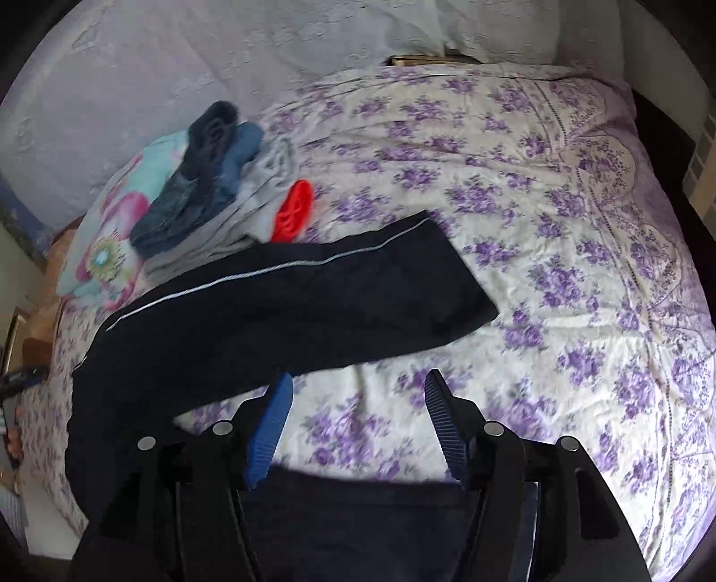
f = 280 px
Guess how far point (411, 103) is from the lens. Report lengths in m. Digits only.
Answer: 0.339
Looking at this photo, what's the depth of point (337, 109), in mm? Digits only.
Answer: 371
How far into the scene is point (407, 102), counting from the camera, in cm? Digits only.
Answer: 34.1
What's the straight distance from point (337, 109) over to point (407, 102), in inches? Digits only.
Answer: 4.5
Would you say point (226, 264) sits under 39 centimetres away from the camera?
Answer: Yes.
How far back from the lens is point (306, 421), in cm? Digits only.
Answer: 23.1
